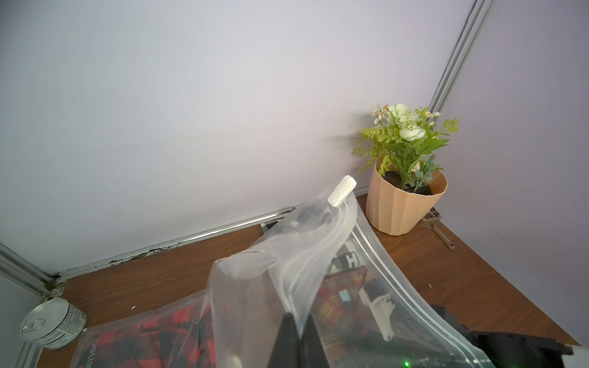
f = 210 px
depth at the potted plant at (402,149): 50.9 centimetres
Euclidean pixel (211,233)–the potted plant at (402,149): 57.4 centimetres
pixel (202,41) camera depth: 37.2 centimetres
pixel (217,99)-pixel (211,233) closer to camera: pixel (217,99)
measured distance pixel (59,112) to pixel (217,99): 25.8 centimetres
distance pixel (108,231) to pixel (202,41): 47.4 centimetres
